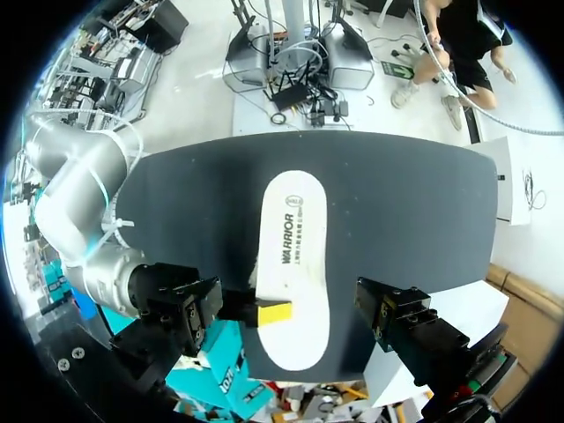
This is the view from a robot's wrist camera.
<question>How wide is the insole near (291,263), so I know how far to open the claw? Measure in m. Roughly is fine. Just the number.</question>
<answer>0.07</answer>
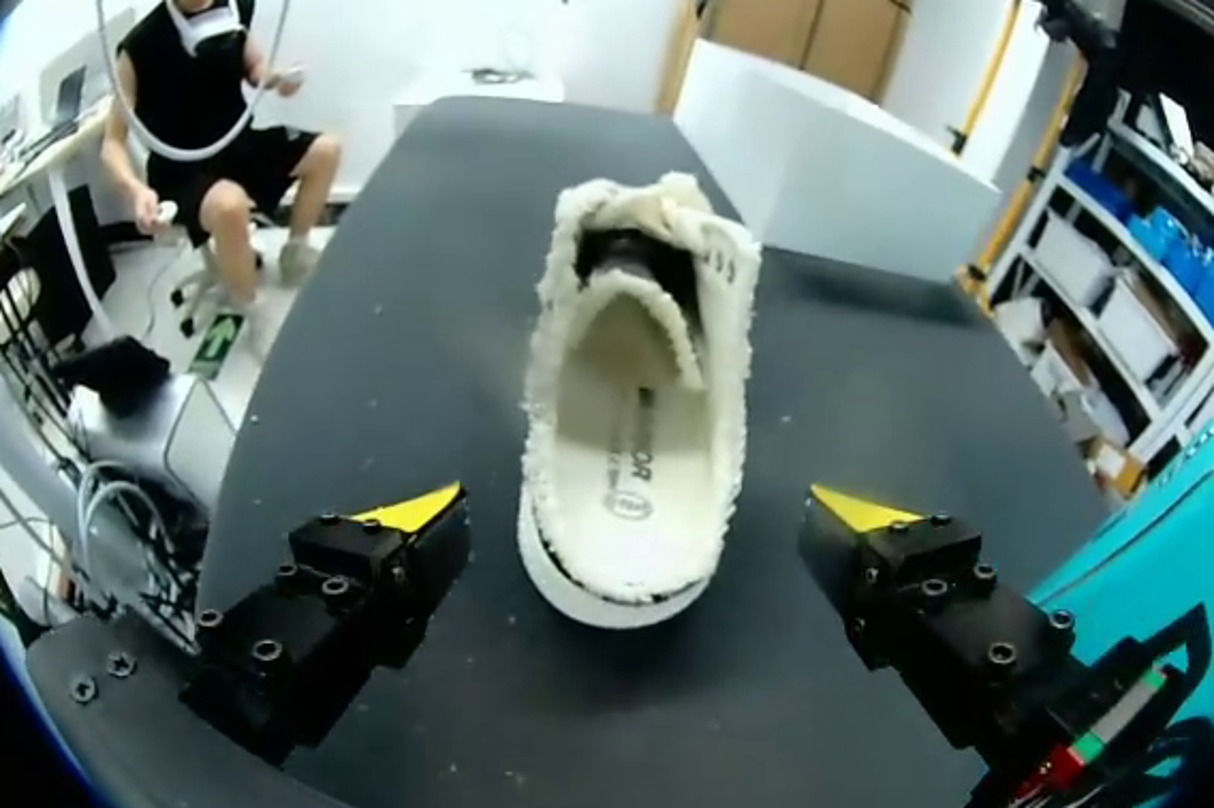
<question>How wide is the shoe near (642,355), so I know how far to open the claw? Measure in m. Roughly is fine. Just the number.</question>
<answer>0.07</answer>
